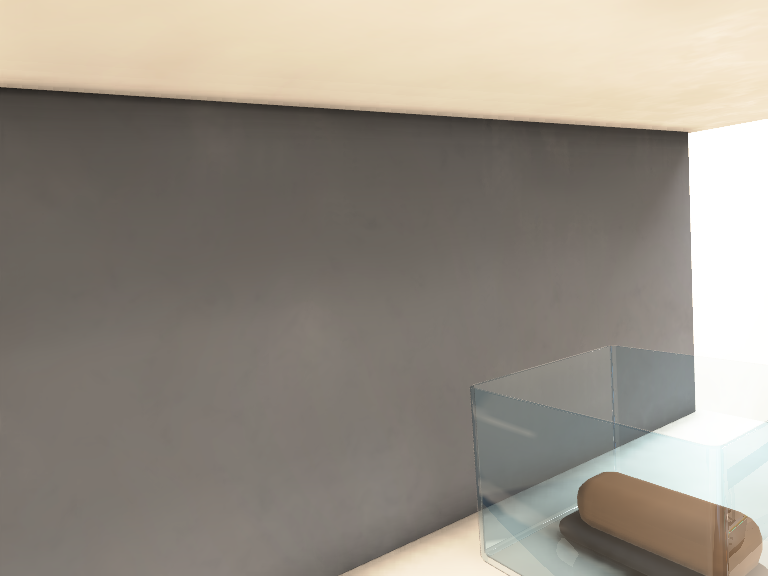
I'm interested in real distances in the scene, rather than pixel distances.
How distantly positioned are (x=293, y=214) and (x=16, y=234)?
21.9 centimetres

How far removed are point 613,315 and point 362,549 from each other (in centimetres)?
47.7

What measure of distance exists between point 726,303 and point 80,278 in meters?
1.482

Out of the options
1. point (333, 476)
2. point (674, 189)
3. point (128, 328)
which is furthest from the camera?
point (674, 189)

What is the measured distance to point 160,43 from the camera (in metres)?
0.346

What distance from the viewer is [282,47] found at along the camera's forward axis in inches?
14.58

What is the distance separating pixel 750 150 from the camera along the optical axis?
1.499 m

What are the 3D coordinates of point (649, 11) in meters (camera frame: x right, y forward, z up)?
(0.162, 0.356, 0.169)

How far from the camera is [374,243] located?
592mm

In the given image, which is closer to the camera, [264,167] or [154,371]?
[154,371]

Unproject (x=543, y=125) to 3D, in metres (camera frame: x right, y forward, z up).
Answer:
(0.200, 0.732, 0.204)

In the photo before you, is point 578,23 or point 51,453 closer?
point 578,23

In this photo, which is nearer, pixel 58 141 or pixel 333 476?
pixel 58 141

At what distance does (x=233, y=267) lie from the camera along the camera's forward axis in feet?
1.669

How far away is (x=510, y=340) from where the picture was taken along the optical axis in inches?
27.99

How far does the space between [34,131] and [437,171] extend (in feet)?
1.240

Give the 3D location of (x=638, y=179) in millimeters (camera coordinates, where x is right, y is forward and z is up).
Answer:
(372, 854, 159)

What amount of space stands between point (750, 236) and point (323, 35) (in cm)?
152.4

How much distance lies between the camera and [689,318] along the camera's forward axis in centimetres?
95.0

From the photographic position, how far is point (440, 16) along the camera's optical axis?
33.7 centimetres

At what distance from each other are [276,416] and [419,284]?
0.671 ft

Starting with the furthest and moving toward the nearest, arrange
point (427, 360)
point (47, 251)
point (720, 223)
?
point (720, 223), point (427, 360), point (47, 251)

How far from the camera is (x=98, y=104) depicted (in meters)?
0.444
